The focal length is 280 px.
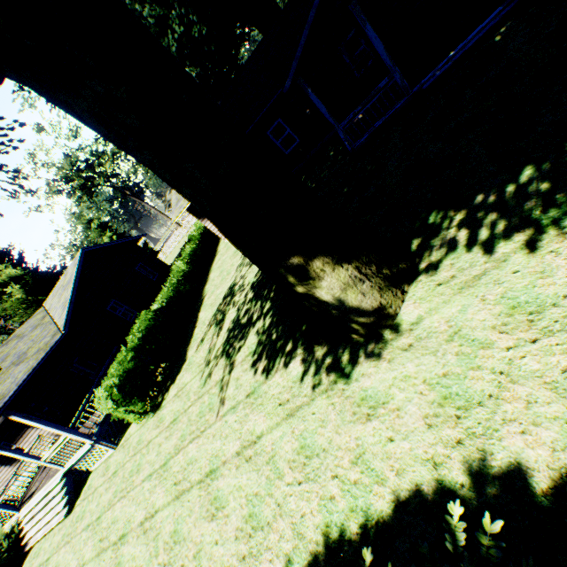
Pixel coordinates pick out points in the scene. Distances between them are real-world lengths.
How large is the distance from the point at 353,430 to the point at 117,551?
8.02 m

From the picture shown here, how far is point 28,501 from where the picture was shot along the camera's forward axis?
570 inches

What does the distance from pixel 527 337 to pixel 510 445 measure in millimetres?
1291

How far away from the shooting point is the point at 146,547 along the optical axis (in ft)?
22.2

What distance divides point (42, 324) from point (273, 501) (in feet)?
57.4

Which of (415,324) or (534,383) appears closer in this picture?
(534,383)

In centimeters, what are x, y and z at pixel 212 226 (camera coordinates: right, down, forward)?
(-484, -388, 1923)

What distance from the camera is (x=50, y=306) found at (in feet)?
58.2

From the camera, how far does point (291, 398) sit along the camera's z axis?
19.7ft

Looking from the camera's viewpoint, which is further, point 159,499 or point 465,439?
point 159,499

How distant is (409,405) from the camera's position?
410 centimetres

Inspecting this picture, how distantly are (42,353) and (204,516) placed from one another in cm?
1127

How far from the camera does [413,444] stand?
3770mm

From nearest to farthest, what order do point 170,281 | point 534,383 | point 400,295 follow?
point 534,383 < point 400,295 < point 170,281

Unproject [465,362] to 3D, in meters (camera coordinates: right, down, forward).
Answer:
(2.48, 1.08, 3.87)

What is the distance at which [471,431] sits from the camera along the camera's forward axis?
3383 mm

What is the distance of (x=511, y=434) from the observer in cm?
310

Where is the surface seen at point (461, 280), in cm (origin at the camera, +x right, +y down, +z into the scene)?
(291, -5, 464)

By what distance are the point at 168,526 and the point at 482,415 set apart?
7243mm

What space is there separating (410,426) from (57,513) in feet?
55.3

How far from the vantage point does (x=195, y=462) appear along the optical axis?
7.31 metres

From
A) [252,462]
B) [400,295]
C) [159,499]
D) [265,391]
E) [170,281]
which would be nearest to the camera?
[400,295]

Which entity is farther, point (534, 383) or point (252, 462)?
point (252, 462)
